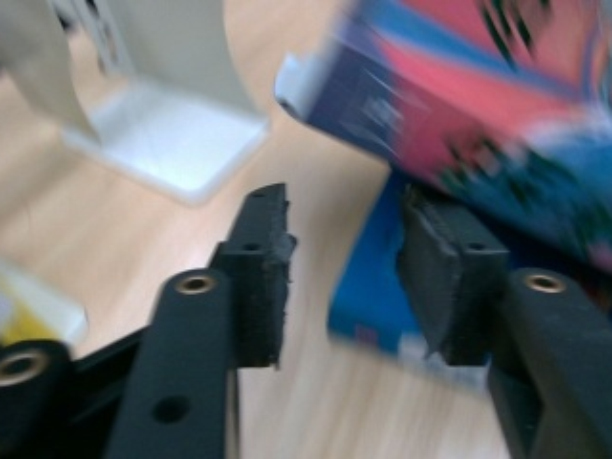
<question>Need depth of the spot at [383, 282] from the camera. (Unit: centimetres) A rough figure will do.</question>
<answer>~18 centimetres</answer>
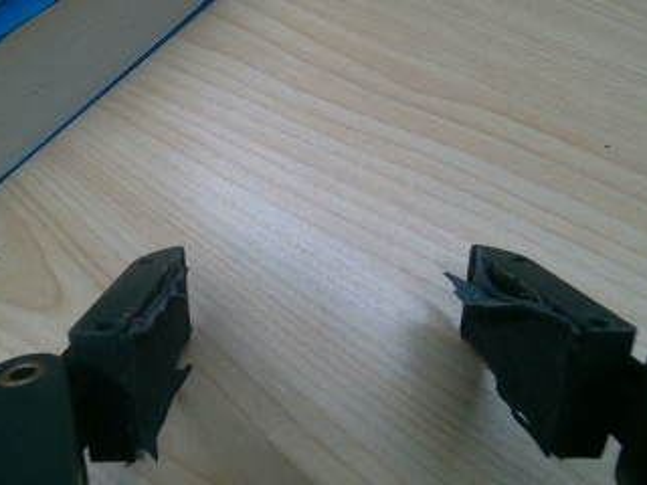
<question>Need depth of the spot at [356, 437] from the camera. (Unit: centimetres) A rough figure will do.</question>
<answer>~10 centimetres</answer>
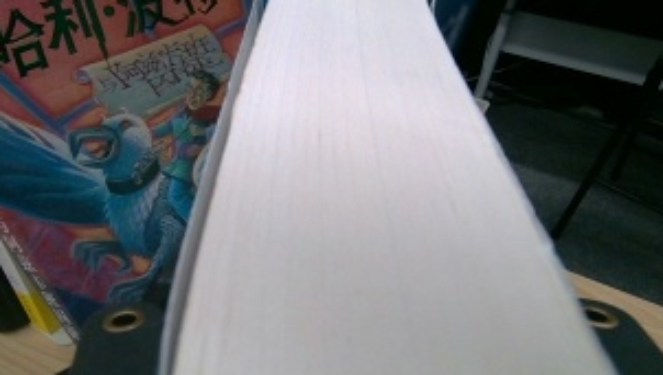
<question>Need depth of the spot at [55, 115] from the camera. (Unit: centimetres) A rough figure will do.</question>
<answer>~19 centimetres</answer>
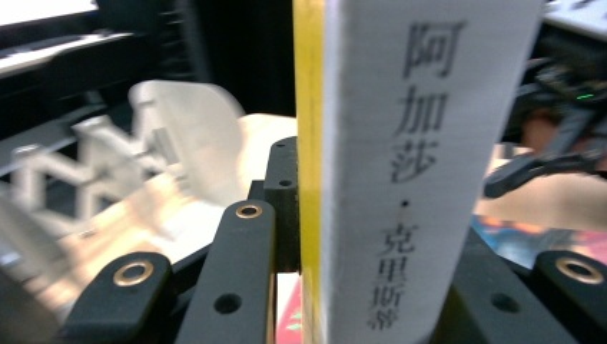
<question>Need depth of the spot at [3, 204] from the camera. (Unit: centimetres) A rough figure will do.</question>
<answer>~23 centimetres</answer>
